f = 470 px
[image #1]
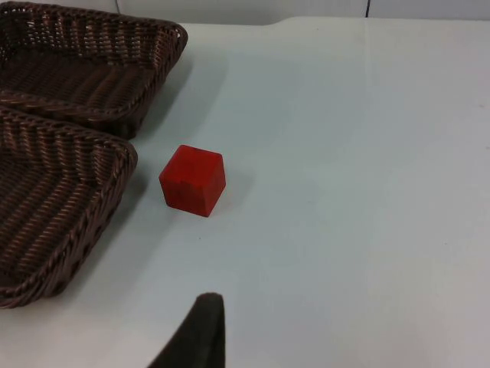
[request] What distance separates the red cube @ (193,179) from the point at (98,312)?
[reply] 15.1 centimeters
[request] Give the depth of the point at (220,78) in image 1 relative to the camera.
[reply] 63.8 centimeters
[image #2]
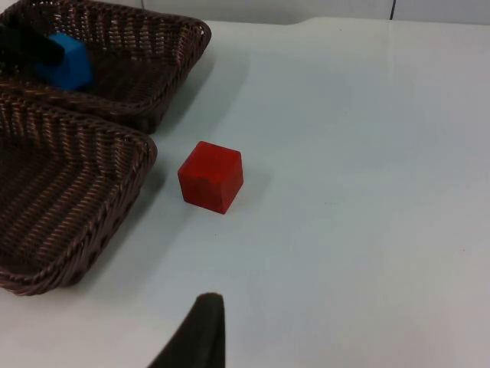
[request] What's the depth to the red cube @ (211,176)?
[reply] 45.8 centimeters
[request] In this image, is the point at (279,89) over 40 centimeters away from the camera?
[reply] yes
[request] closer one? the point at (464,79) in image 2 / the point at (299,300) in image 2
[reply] the point at (299,300) in image 2
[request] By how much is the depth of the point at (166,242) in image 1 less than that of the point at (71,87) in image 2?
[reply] 11.7 centimeters
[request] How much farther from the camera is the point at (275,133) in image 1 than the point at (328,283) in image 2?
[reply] 13.2 centimeters
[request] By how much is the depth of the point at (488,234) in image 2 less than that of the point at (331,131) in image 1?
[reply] 10.4 centimeters
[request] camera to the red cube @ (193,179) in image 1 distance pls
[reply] 45.7 centimeters
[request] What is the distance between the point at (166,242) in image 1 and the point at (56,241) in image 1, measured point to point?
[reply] 10.6 centimeters
